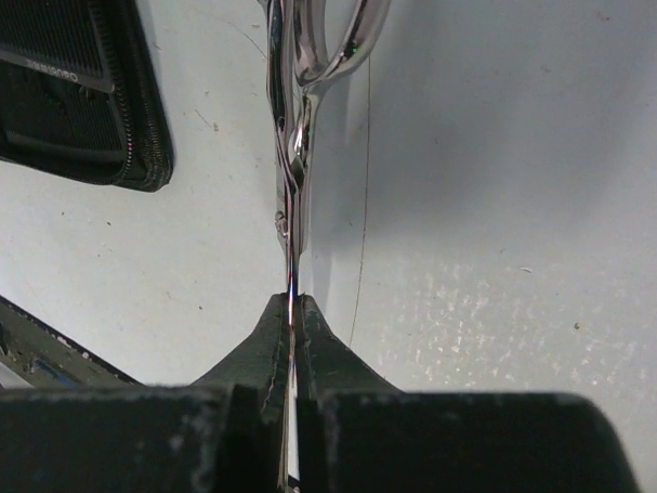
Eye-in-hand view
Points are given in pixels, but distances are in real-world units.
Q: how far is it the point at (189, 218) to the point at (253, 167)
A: approximately 0.045 m
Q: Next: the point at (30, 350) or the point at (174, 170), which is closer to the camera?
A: the point at (174, 170)
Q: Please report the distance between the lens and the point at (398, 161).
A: approximately 0.124 m
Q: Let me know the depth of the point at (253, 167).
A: approximately 0.151 m
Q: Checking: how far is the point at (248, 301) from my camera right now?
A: approximately 0.189 m
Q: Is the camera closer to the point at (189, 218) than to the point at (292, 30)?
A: no
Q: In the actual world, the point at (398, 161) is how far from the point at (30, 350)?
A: approximately 0.390 m
